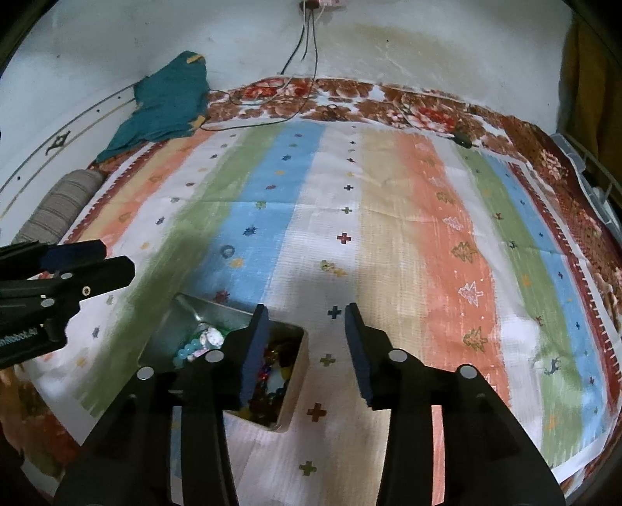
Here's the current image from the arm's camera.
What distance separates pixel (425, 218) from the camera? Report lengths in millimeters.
351 millimeters
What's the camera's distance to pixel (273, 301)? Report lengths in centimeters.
27.7 centimeters
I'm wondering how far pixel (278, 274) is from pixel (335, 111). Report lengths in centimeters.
62.0 centimeters
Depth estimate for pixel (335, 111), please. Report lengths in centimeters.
67.1 centimeters
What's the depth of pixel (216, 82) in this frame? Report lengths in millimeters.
821 millimeters
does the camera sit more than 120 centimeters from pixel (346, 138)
nope
